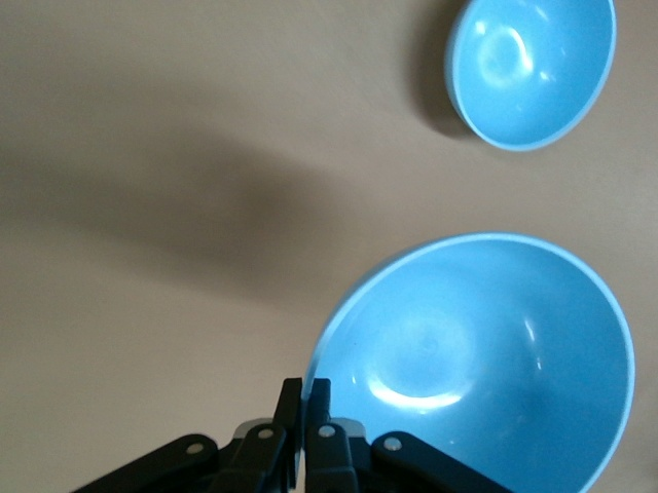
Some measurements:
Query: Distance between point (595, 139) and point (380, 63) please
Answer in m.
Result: approx 0.239 metres
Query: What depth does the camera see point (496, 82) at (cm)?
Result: Somewhere near 34.2 centimetres.
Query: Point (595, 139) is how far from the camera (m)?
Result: About 0.397 metres.
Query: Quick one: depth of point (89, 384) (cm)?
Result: The depth is 39.9 centimetres.
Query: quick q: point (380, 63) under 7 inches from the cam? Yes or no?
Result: no
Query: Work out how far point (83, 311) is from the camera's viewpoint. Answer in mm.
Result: Looks like 366 millimetres.
